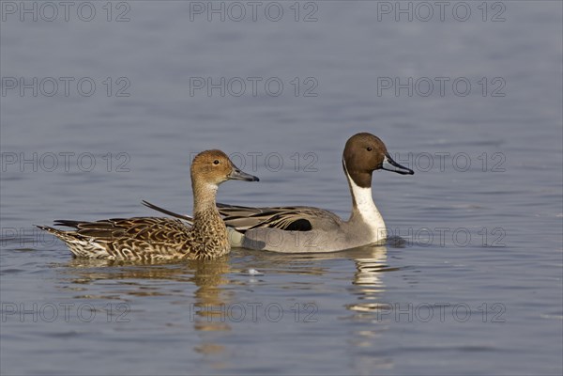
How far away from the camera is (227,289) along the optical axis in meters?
11.8

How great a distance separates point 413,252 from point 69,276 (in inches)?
134

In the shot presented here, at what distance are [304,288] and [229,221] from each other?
273cm

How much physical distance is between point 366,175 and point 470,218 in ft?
4.18

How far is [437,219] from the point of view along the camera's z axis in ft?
48.7

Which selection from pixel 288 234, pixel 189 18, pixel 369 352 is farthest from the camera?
pixel 189 18

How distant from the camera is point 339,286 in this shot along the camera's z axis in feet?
38.9

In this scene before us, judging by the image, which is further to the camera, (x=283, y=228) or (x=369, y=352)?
(x=283, y=228)

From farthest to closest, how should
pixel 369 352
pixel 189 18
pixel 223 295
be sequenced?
pixel 189 18
pixel 223 295
pixel 369 352

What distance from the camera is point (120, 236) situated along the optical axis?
13016 millimetres

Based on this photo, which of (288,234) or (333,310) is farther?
(288,234)

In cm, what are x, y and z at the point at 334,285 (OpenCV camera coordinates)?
(46, 85, 1191)

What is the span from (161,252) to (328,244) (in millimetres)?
1795

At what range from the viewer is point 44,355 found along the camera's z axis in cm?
958

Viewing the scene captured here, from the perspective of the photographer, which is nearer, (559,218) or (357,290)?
(357,290)

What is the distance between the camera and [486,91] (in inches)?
848

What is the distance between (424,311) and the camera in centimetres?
1081

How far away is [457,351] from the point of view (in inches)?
383

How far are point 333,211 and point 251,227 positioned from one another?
1721 mm

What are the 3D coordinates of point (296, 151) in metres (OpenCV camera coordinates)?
(0.20, -0.47, 17.92)

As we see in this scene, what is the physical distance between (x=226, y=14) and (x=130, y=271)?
14523mm

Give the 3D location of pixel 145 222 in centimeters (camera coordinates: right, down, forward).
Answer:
(-132, 33, 1328)

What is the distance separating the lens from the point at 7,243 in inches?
535
